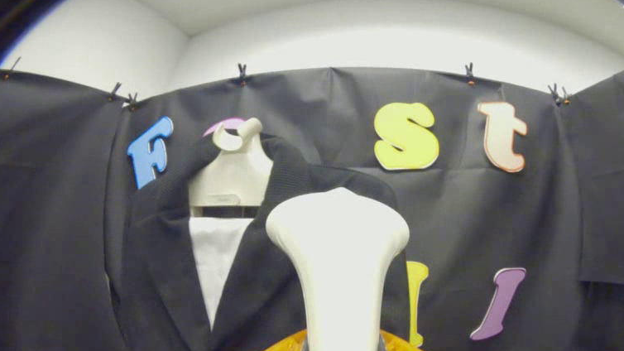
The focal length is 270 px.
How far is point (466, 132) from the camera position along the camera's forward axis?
2.372 feet

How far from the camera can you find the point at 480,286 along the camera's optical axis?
60.1 centimetres

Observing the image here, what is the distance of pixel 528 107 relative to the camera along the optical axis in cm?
70.9

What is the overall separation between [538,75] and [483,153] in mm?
563

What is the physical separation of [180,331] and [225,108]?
32.86 inches

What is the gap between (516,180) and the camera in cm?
65.8

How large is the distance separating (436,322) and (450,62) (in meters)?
1.002

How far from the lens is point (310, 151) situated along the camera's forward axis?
0.793m

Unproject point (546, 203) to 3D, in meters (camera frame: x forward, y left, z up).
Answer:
(0.631, -0.746, -0.052)

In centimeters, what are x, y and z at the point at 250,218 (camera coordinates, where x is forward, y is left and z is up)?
(30.4, 7.2, -5.5)

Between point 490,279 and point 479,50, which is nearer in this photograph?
point 490,279

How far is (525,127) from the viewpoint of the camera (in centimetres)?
68.3

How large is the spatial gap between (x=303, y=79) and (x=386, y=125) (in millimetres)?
333

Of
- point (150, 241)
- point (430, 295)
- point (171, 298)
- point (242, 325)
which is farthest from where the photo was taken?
point (430, 295)

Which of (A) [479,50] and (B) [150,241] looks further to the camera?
(A) [479,50]

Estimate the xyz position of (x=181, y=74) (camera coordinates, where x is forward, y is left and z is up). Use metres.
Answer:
(1.352, 0.763, 0.720)

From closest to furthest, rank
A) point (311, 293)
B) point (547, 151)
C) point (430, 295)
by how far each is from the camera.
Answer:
point (311, 293)
point (430, 295)
point (547, 151)

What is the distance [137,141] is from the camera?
3.082ft

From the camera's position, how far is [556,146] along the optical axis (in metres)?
0.659

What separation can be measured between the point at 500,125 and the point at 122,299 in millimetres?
1032

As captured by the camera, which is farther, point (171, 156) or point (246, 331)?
point (171, 156)

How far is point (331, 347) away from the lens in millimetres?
95

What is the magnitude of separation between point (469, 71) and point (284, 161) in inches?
33.15
